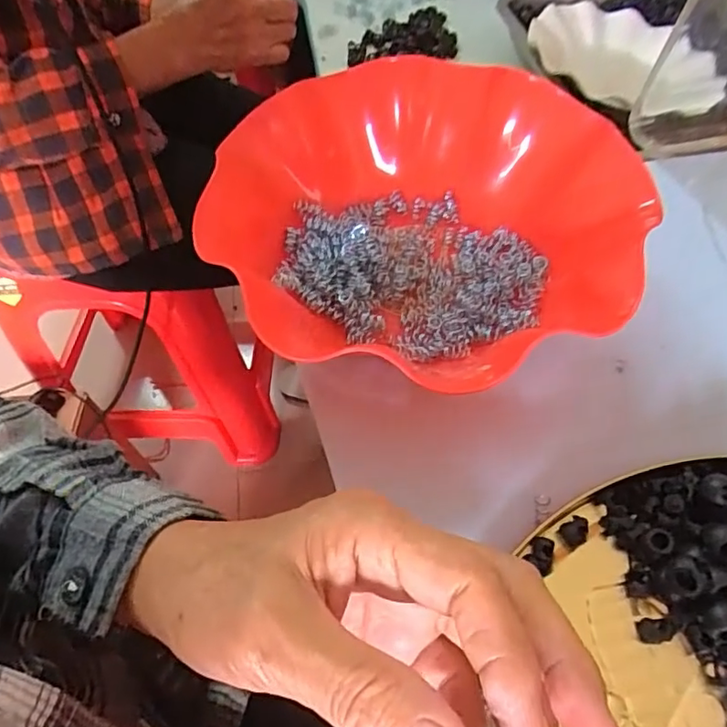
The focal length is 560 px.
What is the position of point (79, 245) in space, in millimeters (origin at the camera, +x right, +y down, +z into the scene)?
(-316, -132, 619)

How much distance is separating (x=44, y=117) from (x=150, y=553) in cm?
49.5

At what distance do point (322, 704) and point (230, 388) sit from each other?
2.768 ft

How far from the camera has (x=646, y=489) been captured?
10.31 inches

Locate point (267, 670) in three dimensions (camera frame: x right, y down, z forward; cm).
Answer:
(-2.7, 8.5, 15.3)

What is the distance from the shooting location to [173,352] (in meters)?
0.85

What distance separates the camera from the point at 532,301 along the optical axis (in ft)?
1.01

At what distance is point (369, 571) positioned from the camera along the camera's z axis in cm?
16.9

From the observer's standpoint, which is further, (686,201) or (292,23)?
(292,23)

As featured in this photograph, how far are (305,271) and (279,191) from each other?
0.06 metres

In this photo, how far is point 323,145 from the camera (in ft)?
1.23

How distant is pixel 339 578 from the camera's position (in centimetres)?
16.9

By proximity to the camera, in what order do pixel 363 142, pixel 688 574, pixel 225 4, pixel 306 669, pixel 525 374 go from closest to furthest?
pixel 306 669 < pixel 688 574 < pixel 525 374 < pixel 363 142 < pixel 225 4

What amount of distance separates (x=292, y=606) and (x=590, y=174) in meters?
0.28

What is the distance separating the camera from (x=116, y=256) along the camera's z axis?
2.066 ft

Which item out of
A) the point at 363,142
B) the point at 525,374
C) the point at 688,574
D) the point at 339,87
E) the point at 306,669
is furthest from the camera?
the point at 363,142

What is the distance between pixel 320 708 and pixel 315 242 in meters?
0.24

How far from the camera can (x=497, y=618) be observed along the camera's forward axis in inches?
5.81

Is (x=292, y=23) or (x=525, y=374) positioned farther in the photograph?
(x=292, y=23)

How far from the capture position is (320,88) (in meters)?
0.35

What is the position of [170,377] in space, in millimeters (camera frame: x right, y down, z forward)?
(-435, 32, 1255)

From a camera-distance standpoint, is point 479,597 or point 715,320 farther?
point 715,320
